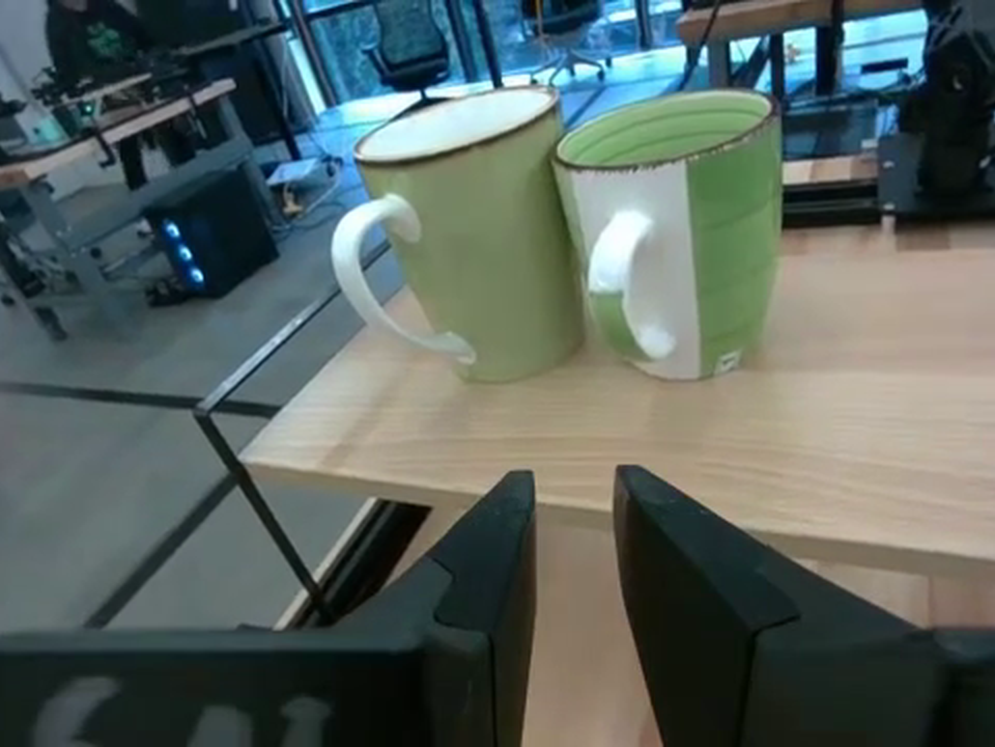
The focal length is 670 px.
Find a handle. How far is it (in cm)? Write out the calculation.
Location: (641, 339)
Opposite edges: (611, 220), (640, 360)
Span in pixels = √((640 - 611)² + (360 - 220)²) = 143 px
Real span ≈ 5.4 cm
Distance = focal length × real span / span in pixels = 670 × 5.4 / 143 = 25.3 cm
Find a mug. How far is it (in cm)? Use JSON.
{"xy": [670, 167], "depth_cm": 22.8}
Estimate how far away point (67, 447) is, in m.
2.476
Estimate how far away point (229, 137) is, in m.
3.570
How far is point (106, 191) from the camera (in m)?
3.283
